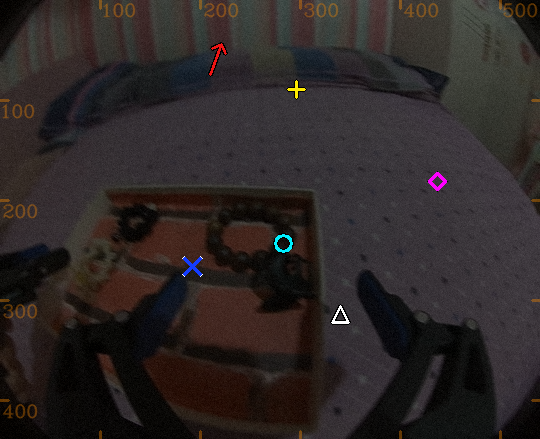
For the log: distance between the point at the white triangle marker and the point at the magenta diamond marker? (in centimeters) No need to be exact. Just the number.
32
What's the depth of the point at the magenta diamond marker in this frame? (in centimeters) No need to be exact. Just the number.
29
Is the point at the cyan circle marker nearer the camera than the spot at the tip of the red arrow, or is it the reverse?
point at the cyan circle marker
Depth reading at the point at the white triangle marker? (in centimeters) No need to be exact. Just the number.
17
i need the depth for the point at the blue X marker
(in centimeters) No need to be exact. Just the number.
21
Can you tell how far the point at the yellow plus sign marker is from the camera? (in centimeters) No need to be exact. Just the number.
63
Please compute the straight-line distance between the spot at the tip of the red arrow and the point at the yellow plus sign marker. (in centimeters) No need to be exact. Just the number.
84
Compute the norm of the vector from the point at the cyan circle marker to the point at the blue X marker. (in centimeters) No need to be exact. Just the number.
10
